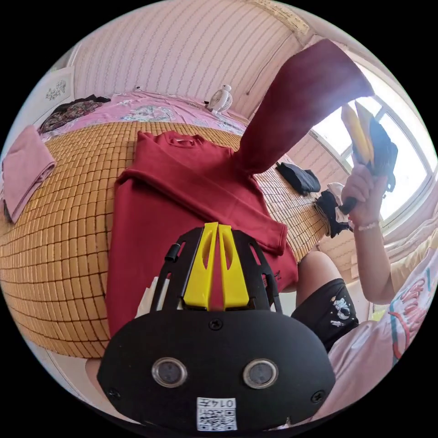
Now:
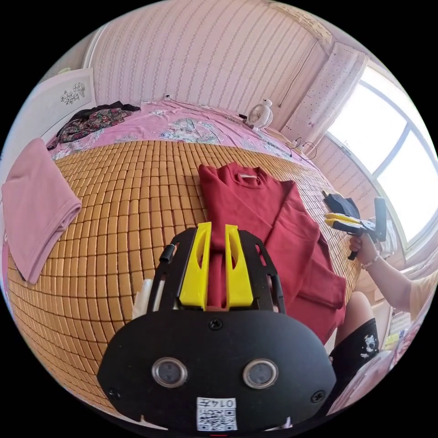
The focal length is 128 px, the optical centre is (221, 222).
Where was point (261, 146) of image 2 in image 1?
[214, 124]
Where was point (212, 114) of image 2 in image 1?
[175, 101]
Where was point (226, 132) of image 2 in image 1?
[180, 113]
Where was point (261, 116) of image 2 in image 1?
[220, 99]
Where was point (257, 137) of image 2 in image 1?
[214, 118]
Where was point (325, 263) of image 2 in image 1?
[259, 209]
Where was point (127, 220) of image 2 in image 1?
[82, 170]
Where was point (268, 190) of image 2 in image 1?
[201, 150]
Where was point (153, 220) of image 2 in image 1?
[97, 168]
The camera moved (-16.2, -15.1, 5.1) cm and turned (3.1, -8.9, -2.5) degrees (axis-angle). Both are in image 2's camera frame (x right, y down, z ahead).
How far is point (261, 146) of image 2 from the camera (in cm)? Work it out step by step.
Match in image 1: (214, 124)
Lens distortion: too large to triangulate
Depth ~ 71.8 cm
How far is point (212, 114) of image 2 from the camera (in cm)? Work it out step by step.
Match in image 1: (175, 101)
Lens distortion: too large to triangulate
Depth ~ 86.4 cm
